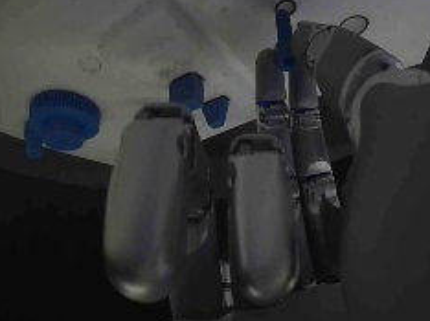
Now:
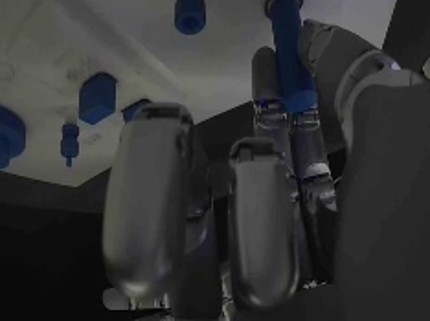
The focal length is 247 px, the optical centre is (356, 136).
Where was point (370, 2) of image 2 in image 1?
[419, 23]
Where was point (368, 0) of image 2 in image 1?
[418, 22]
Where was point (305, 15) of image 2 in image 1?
[368, 34]
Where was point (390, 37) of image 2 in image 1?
out of view
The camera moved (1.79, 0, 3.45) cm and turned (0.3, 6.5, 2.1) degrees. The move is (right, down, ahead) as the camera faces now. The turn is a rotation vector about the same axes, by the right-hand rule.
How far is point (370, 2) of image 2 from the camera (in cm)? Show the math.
In image 1: (419, 23)
Lens distortion: too large to triangulate
Estimated depth: about 16.6 cm
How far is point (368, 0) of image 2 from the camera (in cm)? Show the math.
In image 1: (418, 22)
Lens distortion: too large to triangulate
Estimated depth: about 16.3 cm
